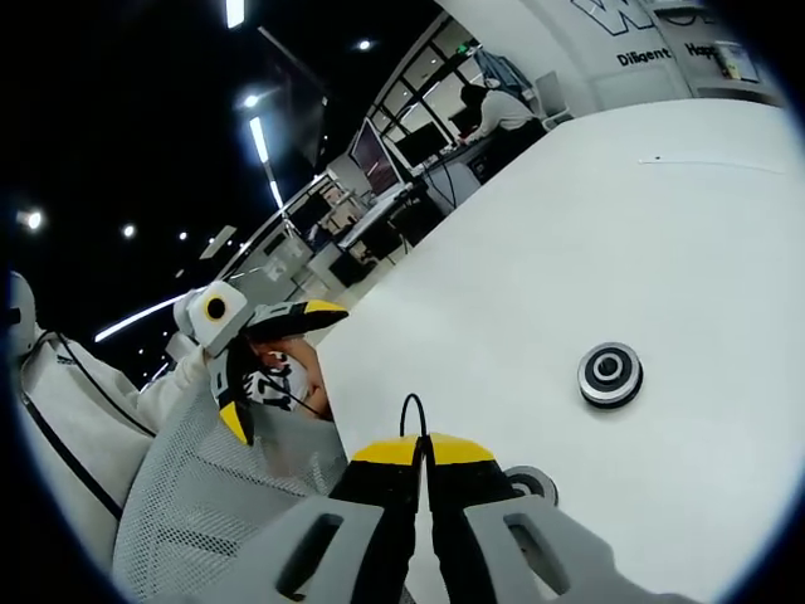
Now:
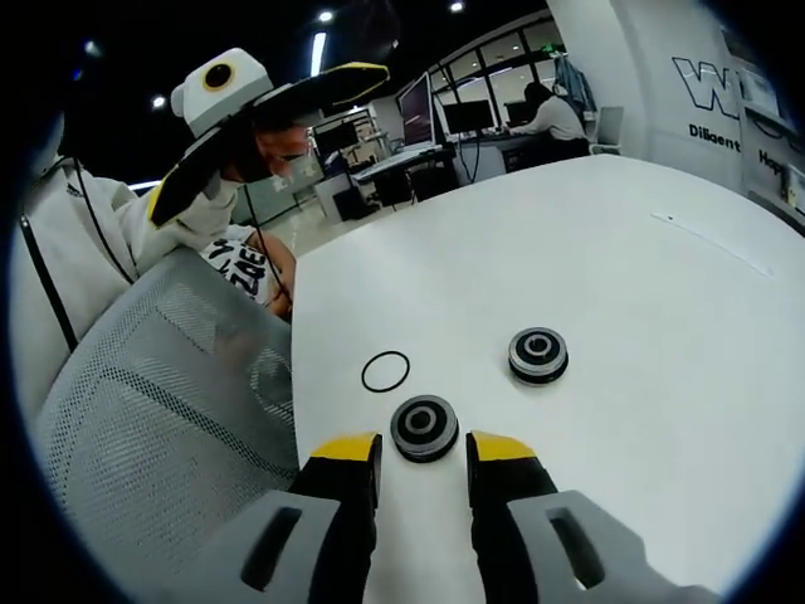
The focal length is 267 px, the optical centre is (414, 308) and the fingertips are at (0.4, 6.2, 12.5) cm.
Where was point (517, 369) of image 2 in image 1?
[593, 400]
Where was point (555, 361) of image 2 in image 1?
[631, 378]
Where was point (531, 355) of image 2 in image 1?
[604, 381]
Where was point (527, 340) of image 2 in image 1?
[595, 364]
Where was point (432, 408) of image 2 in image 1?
[525, 483]
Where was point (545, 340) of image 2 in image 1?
[613, 358]
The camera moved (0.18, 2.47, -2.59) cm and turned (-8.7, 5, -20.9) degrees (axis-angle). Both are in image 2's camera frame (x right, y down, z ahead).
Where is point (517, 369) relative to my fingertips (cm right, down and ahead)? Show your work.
Match in image 1: (593, 400)
Lens distortion: too large to triangulate
Depth ≈ 16.5 cm
Right of the camera ≈ 6.8 cm
Down from the camera ≈ 4.0 cm
From the fingertips = (right, down, depth) - fingertips = (6.8, 4.0, 16.5) - (0.4, 6.2, 12.5) = (6.4, -2.2, 4.0) cm
Is that point where the fingertips would close? no
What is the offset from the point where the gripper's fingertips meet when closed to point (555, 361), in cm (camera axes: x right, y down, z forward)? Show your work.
Match in image 1: (631, 378)
Lens distortion: too large to triangulate
Depth ≈ 15.3 cm
Right of the camera ≈ 9.1 cm
Down from the camera ≈ 3.4 cm
From the fingertips = (right, down, depth) - fingertips = (9.1, 3.4, 15.3) - (0.4, 6.2, 12.5) = (8.7, -2.8, 2.8) cm
Is that point where the fingertips would close? no
